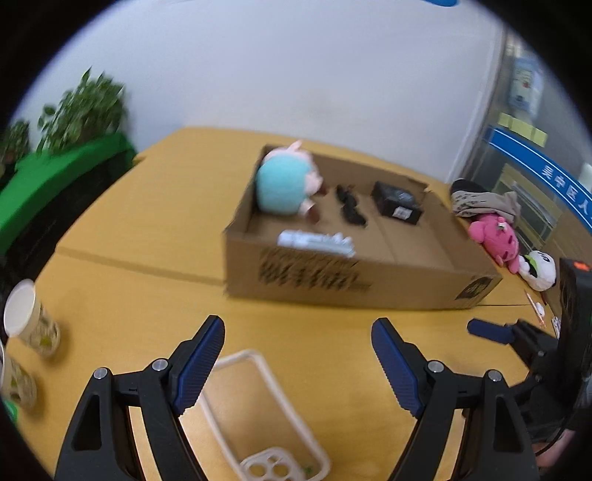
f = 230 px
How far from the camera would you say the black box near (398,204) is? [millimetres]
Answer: 447 mm
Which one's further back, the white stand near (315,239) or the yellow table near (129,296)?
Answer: the white stand
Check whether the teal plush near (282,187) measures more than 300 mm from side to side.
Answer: no
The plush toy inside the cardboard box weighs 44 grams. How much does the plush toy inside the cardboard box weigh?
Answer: It weighs 44 grams.
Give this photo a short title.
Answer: Gripper above a cluttered tabletop
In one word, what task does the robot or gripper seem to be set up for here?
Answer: Sorting
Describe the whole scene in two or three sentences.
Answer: A black gripper reaches over a yellow wooden table toward an open cardboard box holding a teal and pink plush toy, a black box and a few other small items. A clear phone-case-like frame lies in front of the gripper, with paper cups at the left and more plush toys at the right. Green plants and a pale wall are in the background.
